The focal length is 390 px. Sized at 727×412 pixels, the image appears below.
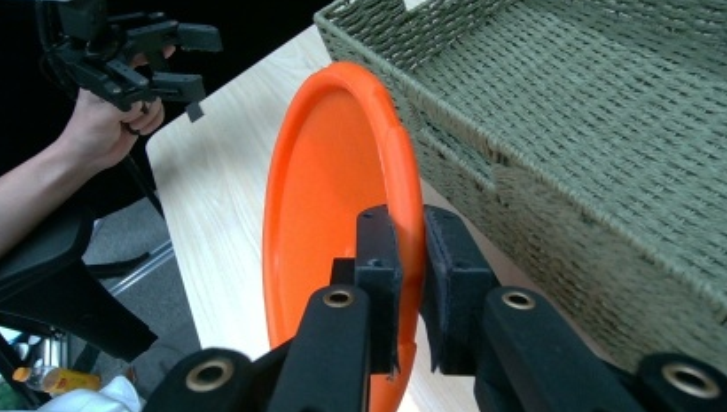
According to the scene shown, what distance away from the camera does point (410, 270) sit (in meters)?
0.09

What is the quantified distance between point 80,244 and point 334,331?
19.01 inches

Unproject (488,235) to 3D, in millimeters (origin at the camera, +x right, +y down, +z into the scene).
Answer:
(96, 22, 294)

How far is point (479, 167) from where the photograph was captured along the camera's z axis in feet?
1.10

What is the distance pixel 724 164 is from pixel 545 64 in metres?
0.17

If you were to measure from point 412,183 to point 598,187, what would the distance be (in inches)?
10.18

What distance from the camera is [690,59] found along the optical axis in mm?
322

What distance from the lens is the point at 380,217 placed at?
3.74 inches

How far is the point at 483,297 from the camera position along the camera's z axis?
7.3cm

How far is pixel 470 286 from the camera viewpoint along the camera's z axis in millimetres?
73

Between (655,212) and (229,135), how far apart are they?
0.46m

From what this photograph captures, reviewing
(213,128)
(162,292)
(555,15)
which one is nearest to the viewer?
(555,15)

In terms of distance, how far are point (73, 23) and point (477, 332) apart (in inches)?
16.56

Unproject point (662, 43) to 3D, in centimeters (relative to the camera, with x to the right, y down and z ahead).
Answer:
(26.7, -14.5, 34.0)

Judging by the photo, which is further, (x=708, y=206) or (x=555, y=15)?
(x=555, y=15)

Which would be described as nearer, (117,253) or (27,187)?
(27,187)

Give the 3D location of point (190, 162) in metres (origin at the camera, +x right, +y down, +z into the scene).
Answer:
(-0.224, -0.056, 0.501)

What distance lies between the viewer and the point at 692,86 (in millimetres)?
309

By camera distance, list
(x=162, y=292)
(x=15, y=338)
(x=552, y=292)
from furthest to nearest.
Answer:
(x=15, y=338)
(x=162, y=292)
(x=552, y=292)

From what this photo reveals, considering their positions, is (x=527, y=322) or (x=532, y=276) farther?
(x=532, y=276)

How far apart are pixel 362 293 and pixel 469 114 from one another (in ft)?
1.10

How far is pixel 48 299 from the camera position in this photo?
1.572 ft

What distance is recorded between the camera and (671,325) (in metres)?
0.16
